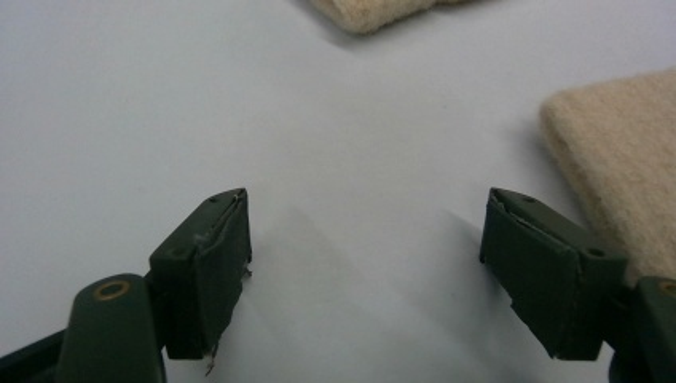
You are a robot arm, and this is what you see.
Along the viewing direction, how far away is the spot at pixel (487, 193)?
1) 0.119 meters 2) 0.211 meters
1
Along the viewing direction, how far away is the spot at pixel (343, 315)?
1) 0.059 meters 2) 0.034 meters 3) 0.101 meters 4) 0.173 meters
3
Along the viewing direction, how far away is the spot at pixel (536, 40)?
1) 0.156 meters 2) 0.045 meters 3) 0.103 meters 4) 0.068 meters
1
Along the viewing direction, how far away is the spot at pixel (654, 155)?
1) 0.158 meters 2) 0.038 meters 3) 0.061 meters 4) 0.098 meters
4
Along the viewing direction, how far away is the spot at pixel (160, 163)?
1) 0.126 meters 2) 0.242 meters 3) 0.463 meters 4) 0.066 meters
1
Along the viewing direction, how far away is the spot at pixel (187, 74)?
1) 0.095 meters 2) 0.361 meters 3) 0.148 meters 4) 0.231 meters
3
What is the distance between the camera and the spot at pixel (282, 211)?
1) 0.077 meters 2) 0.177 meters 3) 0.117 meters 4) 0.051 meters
3
